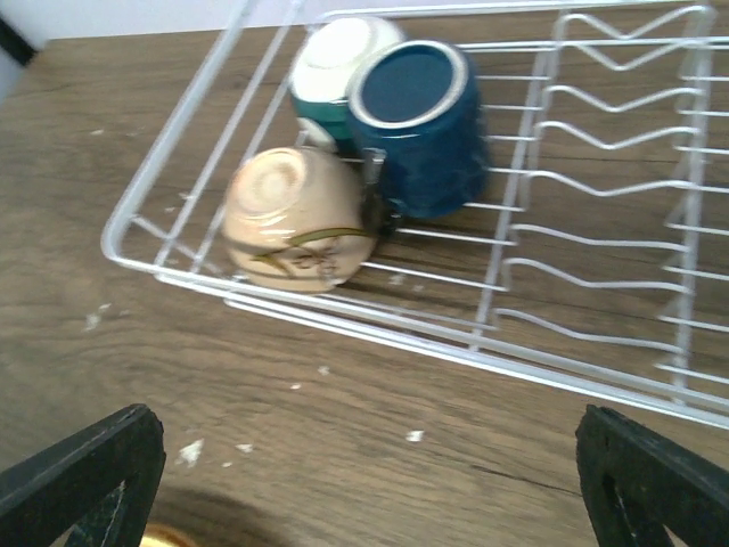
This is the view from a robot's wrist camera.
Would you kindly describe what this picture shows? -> Two dark gripper fingers extend into view above a wooden surface, on which a white wire dish rack holds three upside-down mugs.
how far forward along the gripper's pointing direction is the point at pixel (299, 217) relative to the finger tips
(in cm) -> 19.9
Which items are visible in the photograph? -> Mugs, a wire rack, a wooden surface, gripper fingers and part of a gold-rimmed object
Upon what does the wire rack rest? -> A brown wooden surface
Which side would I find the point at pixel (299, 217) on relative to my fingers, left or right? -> left
